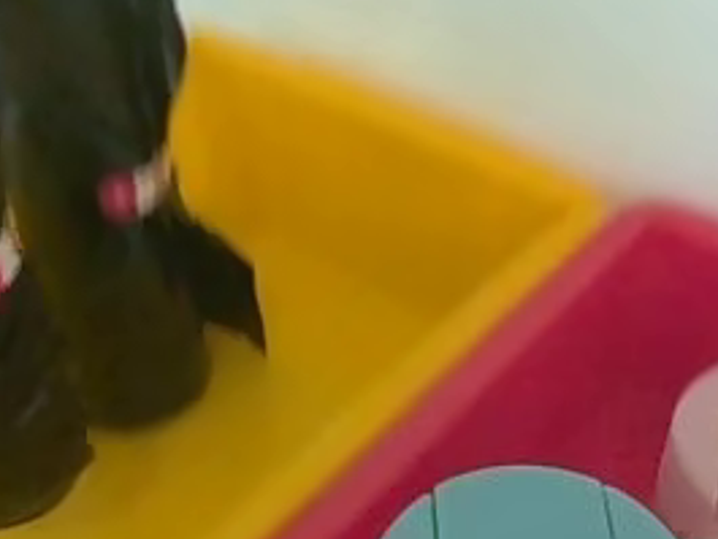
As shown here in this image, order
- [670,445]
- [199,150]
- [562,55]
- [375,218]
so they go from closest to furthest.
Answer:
[670,445] < [562,55] < [375,218] < [199,150]

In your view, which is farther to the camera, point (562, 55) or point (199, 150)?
point (199, 150)

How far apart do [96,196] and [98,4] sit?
51 millimetres

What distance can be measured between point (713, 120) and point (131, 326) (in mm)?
174

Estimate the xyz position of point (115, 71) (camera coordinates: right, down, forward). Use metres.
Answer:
(-0.055, -0.045, 0.258)

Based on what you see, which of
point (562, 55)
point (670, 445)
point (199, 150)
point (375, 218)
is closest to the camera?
point (670, 445)

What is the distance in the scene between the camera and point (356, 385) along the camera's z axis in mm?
346

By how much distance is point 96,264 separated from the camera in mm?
292

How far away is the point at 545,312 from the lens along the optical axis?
0.272m

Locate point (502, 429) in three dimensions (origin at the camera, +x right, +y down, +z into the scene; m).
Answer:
(0.037, 0.041, 0.269)

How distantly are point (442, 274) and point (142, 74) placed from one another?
132 millimetres

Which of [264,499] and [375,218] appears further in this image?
[375,218]

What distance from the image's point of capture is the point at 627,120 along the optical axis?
1.042 ft

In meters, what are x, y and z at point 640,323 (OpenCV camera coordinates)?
(0.085, 0.016, 0.315)

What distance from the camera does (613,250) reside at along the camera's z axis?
0.291 m

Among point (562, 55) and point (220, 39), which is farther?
point (220, 39)

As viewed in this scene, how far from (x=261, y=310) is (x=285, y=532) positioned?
162mm

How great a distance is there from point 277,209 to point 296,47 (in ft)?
0.195

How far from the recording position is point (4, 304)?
0.760 feet

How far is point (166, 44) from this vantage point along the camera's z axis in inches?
10.38

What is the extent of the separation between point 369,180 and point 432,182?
27 mm

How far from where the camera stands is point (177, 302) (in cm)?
31.4

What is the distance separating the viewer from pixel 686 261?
11.77 inches
